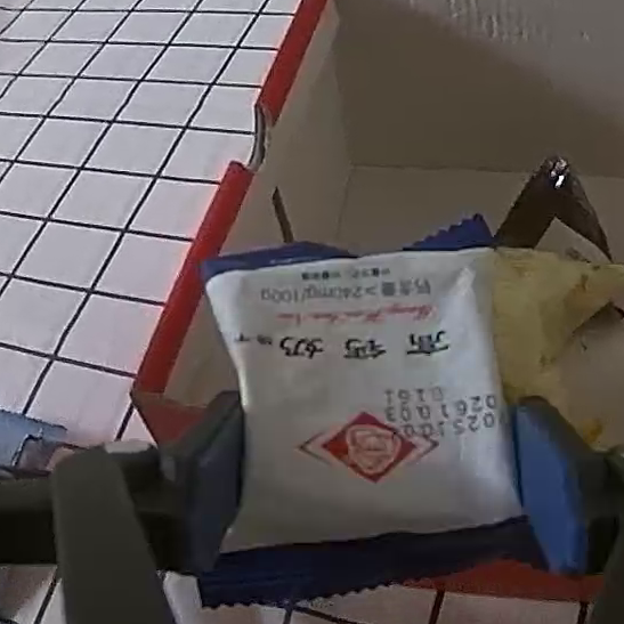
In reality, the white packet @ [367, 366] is 4 centimeters wide.
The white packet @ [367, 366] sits 14 centimeters from the camera.
